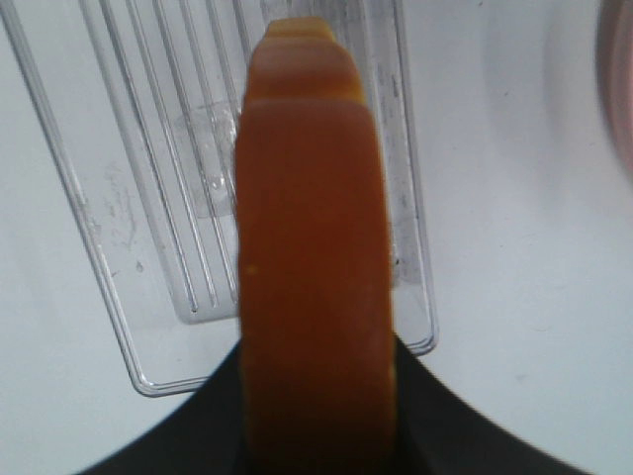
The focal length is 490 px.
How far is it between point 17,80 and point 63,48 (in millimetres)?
27

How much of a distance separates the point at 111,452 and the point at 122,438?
0.01m

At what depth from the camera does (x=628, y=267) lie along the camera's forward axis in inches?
9.56

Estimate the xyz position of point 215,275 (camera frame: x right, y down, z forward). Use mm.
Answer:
(-50, 30, 247)

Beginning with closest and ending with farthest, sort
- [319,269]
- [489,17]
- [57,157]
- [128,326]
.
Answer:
1. [319,269]
2. [489,17]
3. [57,157]
4. [128,326]

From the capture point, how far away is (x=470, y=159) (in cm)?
22.8

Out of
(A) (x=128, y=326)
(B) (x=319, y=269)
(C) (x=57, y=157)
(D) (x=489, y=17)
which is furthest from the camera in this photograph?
(A) (x=128, y=326)

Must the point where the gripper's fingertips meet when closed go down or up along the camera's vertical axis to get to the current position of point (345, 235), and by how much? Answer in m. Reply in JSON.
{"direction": "up", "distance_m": 0.029}

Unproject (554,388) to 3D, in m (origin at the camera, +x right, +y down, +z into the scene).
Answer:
(0.128, 0.093, 0.264)

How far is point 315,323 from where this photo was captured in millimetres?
61

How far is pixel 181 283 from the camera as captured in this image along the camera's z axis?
249 millimetres

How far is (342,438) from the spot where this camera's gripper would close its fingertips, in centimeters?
5.6

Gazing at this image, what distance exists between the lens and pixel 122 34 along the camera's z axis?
0.21 meters

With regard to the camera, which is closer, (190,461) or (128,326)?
(190,461)

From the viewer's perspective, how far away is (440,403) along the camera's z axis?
0.254 ft

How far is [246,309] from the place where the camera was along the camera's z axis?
2.39 inches

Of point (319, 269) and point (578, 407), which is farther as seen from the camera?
point (578, 407)

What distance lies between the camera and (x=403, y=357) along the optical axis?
0.09m

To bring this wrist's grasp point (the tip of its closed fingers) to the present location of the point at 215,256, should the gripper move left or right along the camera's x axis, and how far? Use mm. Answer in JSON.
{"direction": "left", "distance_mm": 50}

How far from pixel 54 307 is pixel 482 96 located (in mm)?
234

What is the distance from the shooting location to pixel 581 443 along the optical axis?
27.4cm

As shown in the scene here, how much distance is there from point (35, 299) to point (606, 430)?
1.031 ft

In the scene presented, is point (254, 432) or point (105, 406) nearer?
point (254, 432)

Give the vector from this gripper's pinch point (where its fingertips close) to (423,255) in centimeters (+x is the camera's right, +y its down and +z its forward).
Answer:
(5.4, -1.2, 12.2)

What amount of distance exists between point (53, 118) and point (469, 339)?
229 mm

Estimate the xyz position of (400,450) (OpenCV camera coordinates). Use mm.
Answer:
(12, 32, 67)

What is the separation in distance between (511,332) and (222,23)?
0.676 ft
